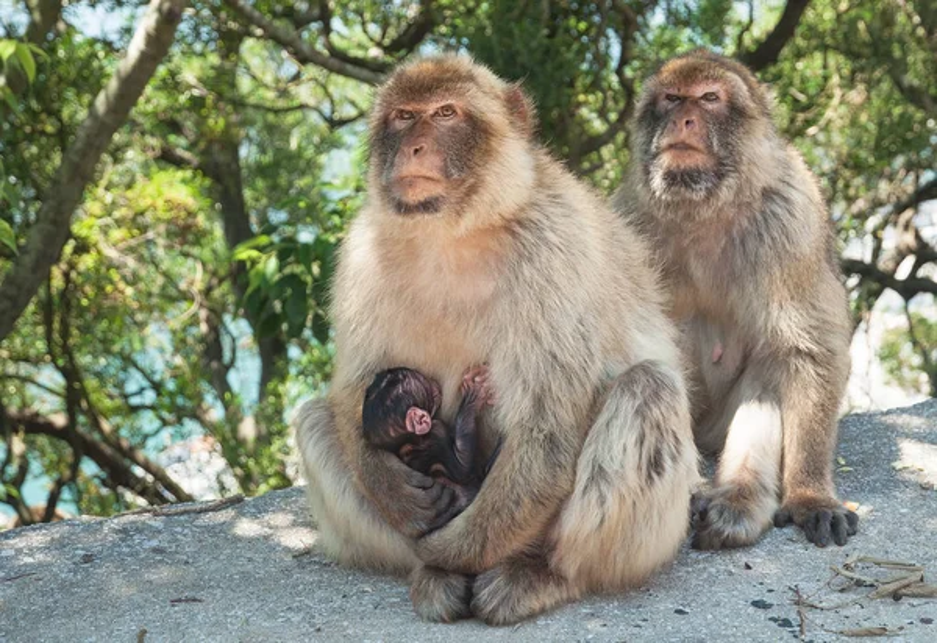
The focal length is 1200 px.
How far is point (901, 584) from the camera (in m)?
3.844
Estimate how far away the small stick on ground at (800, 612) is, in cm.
375.3
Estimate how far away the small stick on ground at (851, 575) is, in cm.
396.9
